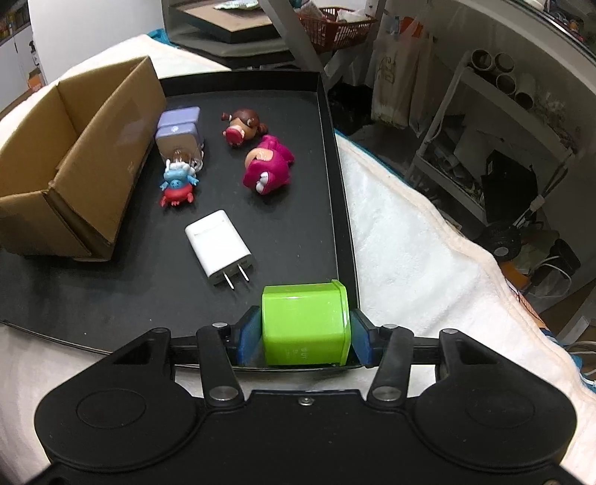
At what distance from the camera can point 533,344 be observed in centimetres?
18.5

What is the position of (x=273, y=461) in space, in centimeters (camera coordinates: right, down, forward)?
(-0.6, 3.8, 3.8)

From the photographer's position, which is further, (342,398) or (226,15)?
(226,15)

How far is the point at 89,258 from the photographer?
0.594 ft

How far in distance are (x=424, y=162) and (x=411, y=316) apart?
1.621 ft

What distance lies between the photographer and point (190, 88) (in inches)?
12.50

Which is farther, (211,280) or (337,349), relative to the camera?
(211,280)

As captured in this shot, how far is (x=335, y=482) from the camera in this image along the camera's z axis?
0.03 m

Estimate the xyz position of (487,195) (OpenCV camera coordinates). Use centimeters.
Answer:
(39.5, -10.9, 50.4)

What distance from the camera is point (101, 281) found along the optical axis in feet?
0.62

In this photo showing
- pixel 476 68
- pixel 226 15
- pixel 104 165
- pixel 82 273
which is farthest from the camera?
pixel 226 15

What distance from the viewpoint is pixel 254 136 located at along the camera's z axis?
0.29 m

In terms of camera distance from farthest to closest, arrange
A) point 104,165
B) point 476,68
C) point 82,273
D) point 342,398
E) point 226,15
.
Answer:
point 226,15
point 476,68
point 82,273
point 104,165
point 342,398

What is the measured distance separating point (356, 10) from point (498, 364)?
84.0 cm

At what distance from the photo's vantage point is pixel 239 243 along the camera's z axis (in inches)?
7.90

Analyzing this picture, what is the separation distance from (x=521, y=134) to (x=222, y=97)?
0.66 meters

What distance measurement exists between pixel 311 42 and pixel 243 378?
0.64 m

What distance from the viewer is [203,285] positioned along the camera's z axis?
0.20 meters

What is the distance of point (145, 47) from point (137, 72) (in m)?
0.48

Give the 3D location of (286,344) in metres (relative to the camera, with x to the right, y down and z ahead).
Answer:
(-0.010, 0.049, 0.131)

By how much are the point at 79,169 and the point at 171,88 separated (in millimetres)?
247

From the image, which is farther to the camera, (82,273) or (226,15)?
(226,15)

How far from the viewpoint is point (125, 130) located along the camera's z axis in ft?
0.61
